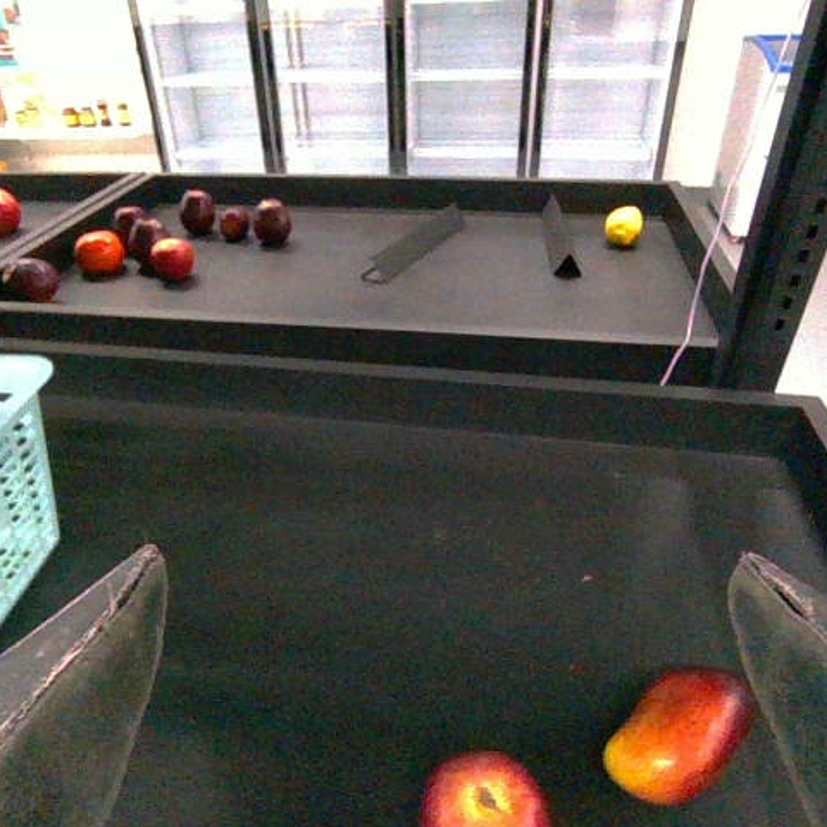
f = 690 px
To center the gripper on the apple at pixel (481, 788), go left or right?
right
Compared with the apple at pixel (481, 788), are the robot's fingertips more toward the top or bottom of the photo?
top
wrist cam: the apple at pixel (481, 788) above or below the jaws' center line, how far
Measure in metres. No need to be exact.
0.32 down
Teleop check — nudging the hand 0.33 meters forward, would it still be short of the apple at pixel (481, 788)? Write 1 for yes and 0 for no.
0
